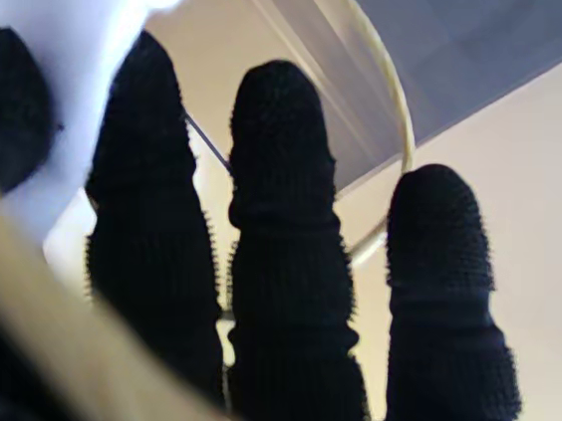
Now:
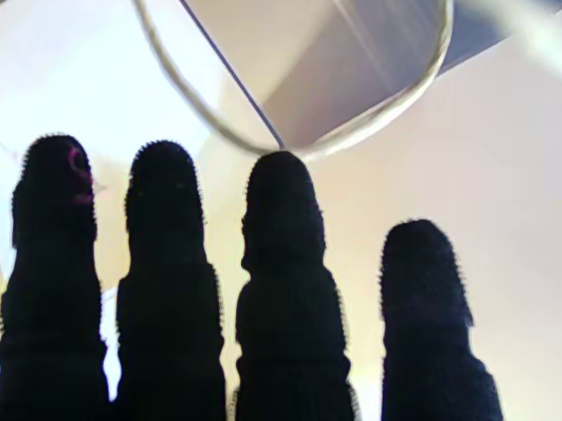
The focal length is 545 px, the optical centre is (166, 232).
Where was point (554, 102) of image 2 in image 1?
[540, 167]
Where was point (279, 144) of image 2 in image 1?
hidden
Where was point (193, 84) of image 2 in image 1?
hidden
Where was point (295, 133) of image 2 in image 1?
hidden
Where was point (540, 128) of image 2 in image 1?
[528, 194]
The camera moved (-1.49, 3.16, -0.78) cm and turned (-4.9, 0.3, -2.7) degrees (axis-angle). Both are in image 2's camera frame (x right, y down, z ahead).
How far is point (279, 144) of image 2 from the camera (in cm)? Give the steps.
In image 1: hidden, so can't triangulate
Depth ~ 50.3 cm
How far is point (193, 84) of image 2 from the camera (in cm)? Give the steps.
In image 1: hidden, so can't triangulate
Depth ~ 50.5 cm
